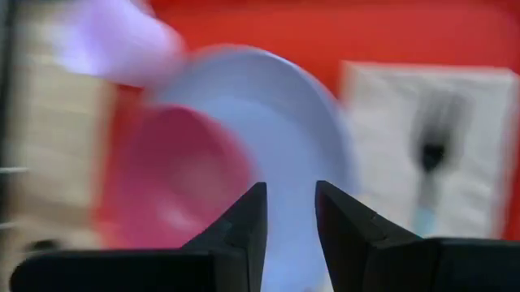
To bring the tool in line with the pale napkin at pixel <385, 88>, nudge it right.
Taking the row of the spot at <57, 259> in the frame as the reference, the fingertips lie above it.
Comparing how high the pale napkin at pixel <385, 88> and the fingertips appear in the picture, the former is higher.
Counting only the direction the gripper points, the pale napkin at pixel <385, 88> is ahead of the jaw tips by 13 centimeters.
